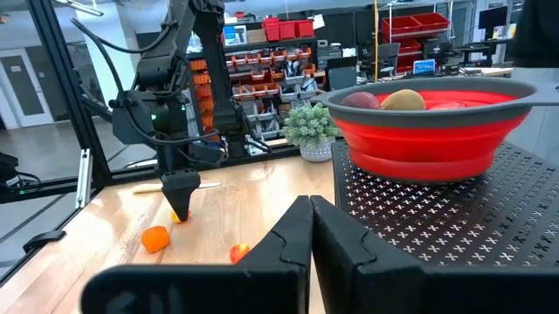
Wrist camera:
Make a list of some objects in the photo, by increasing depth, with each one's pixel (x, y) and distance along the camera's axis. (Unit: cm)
- black perforated metal platform: [508, 215], 21.4 cm
- red collapsible colander: [423, 146], 23.4 cm
- green potted plant: [310, 128], 66.1 cm
- red storage bin: [271, 25], 215.9 cm
- red storage bin: [286, 29], 218.9 cm
- red storage bin: [305, 28], 222.5 cm
- orange storage bin: [255, 75], 230.9 cm
- computer monitor: [491, 18], 452.9 cm
- red storage bin: [408, 23], 459.3 cm
- red storage bin: [411, 44], 460.7 cm
- red storage bin: [428, 21], 462.2 cm

